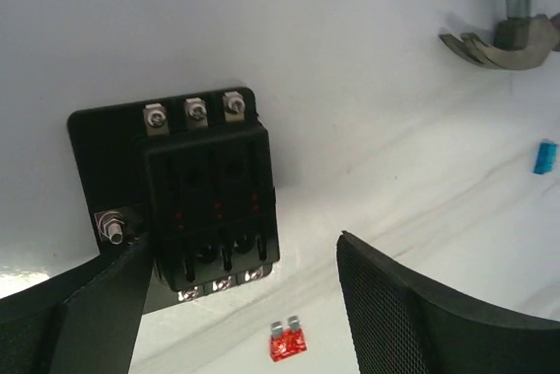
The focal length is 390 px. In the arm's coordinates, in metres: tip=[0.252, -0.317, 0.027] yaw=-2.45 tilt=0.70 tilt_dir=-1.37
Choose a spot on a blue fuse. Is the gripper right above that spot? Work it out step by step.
Blue fuse: at (547, 149)
Going straight down, the gripper lands at: (228, 237)
Gap right in the image ≈ 0.207 m
Gap up in the image ≈ 0.019 m
Image right, in the arm's axes = (cos(yaw), sin(yaw)) = (cos(-2.45), sin(-2.45)) = (-0.770, -0.638)
Image up, in the arm's axes = (-sin(yaw), cos(yaw)) = (0.638, -0.770)
Move = gap right · image right + gap up · image up = 0.207 · (-0.770, -0.638) + 0.019 · (0.638, -0.770) = (-0.147, -0.147) m
Target = tip + move = (0.252, -0.317) + (-0.147, -0.147) = (0.105, -0.464) m
Length of the move = √((-0.147)² + (-0.147)²) = 0.208 m
Lined up (within 0.02 m)? 0.208 ≥ 0.02, so no
